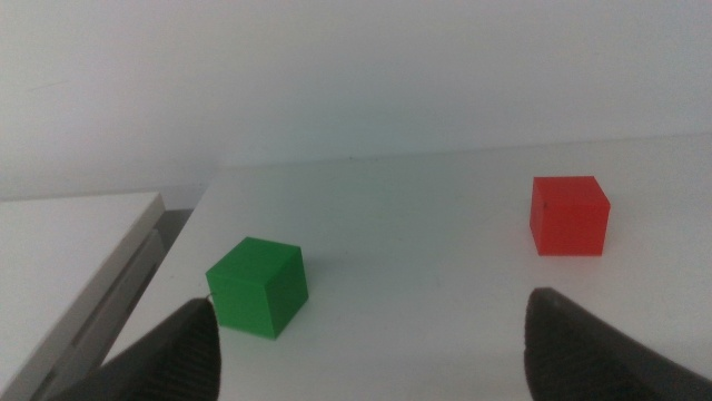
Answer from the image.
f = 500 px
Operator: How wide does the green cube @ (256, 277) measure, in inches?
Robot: 3.3 inches.
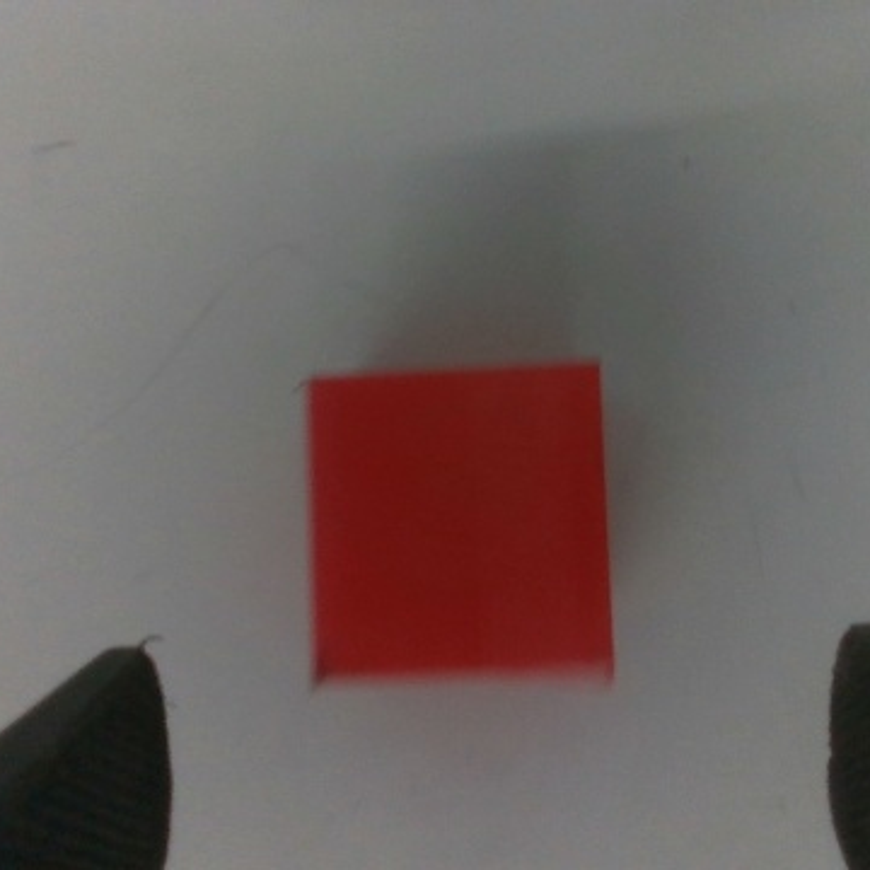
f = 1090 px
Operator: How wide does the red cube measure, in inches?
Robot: 2.0 inches.
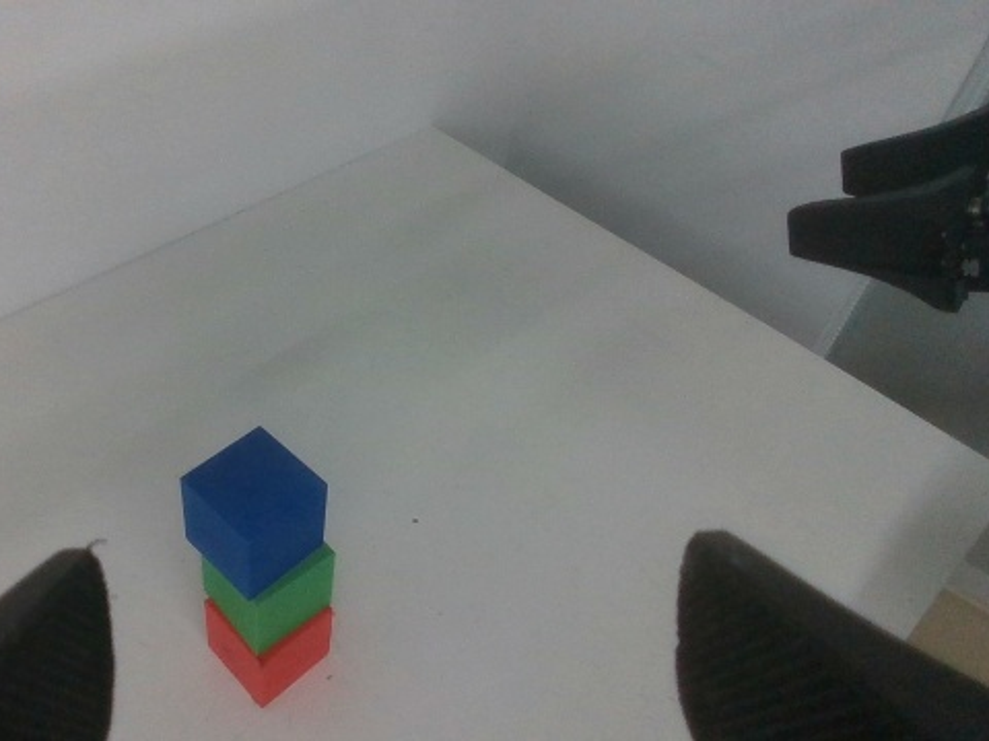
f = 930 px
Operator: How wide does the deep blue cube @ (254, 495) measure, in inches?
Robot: 2.7 inches.
